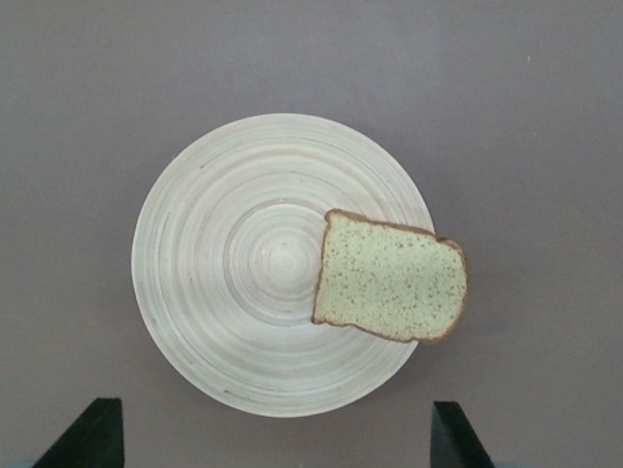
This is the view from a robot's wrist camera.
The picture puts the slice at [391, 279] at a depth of 19.6 in.
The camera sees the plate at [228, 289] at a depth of 21.4 in.
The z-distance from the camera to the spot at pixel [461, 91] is 20.4 in.
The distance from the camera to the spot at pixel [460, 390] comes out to 22.1 in.
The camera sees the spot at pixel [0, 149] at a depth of 21.1 in.
